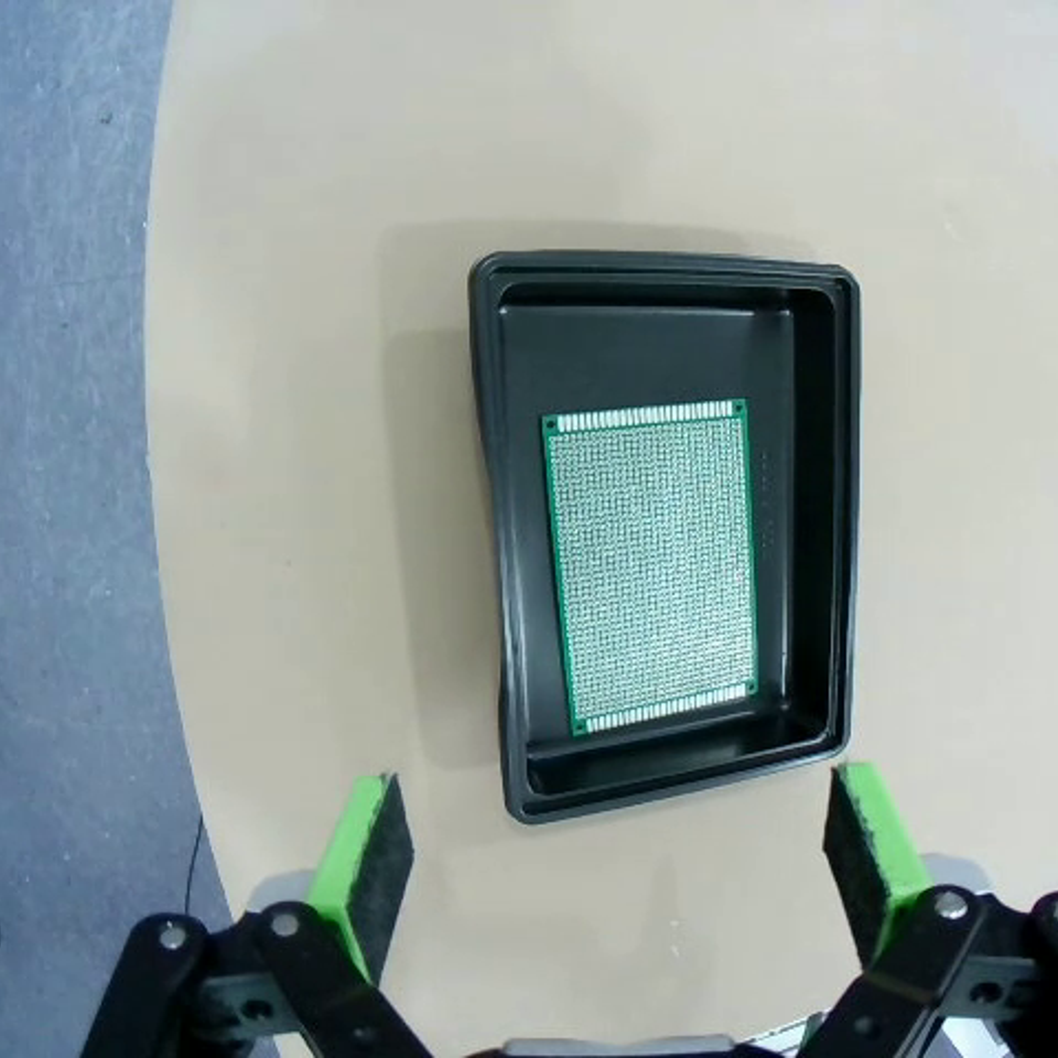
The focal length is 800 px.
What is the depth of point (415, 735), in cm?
27.6
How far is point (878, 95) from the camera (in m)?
0.299
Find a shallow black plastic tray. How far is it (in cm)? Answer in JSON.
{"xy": [576, 329], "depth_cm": 27.0}
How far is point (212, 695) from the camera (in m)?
0.248
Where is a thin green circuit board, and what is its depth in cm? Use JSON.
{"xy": [649, 483], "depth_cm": 28.8}
